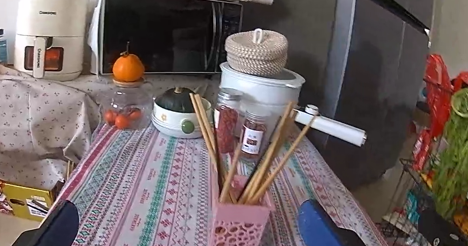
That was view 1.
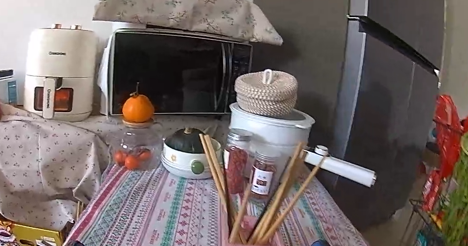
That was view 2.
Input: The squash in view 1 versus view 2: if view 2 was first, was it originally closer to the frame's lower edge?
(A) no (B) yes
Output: B
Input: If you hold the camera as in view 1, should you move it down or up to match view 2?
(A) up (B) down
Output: A
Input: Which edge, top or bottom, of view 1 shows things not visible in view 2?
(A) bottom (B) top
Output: A
